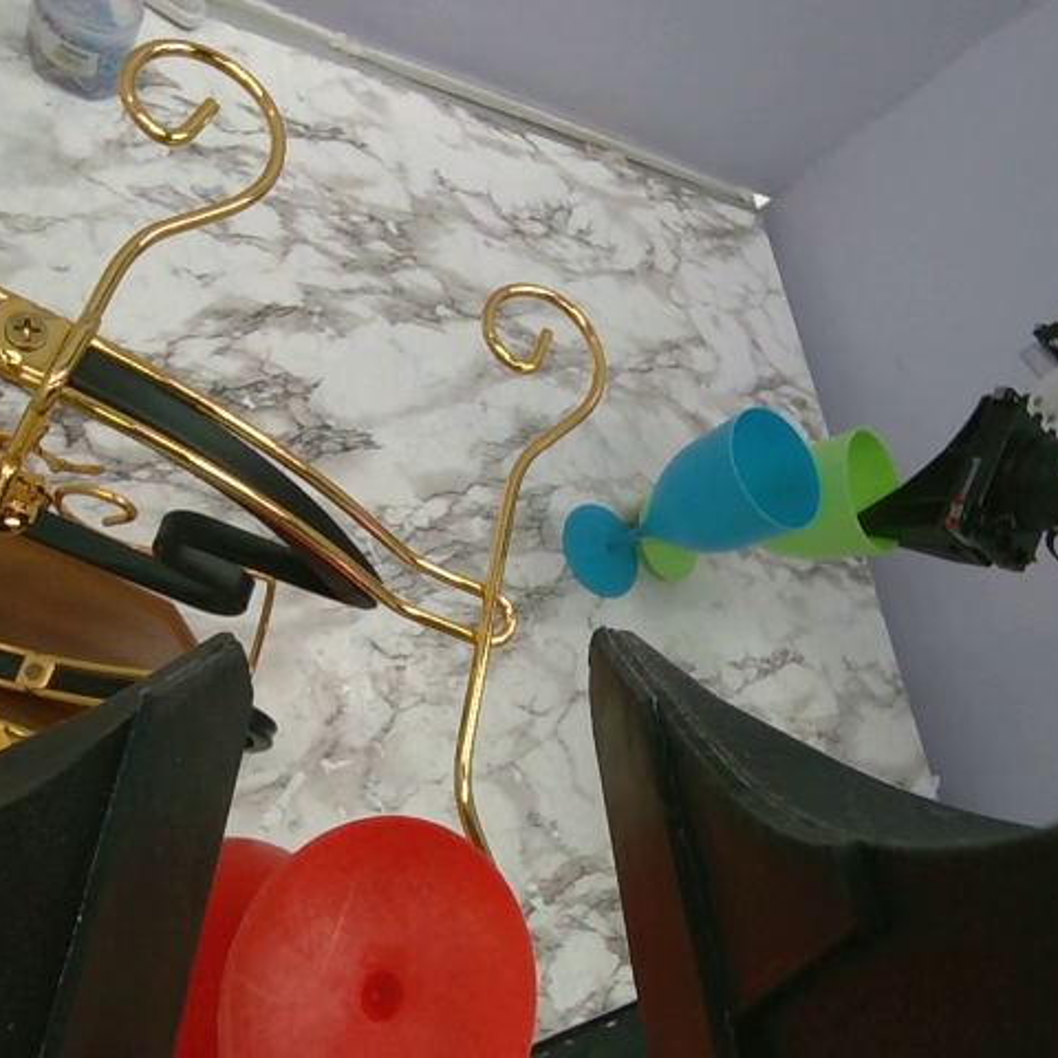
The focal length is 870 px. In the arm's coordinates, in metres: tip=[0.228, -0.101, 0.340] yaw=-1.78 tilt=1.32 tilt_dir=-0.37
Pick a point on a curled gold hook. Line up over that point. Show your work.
Curled gold hook: at (474, 821)
Spot straight below the gripper: (62, 808)
Gap right in the image ≈ 0.055 m
Gap up in the image ≈ -0.022 m
Image right, in the arm's axes = (cos(yaw), sin(yaw)) = (cos(-1.78), sin(-1.78)) = (-0.208, -0.978)
Image up, in the arm's axes = (-sin(yaw), cos(yaw)) = (0.978, -0.208)
Move = gap right × image right + gap up × image up = 0.055 × (-0.208, -0.978) + (-0.022) × (0.978, -0.208) = (-0.033, -0.049) m
Target = tip + move = (0.228, -0.101) + (-0.033, -0.049) = (0.195, -0.150) m
Length of the move = √((-0.033)² + (-0.049)²) = 0.059 m
Lined up to begin with (within 0.02 m)? 0.059 ≥ 0.02, so no
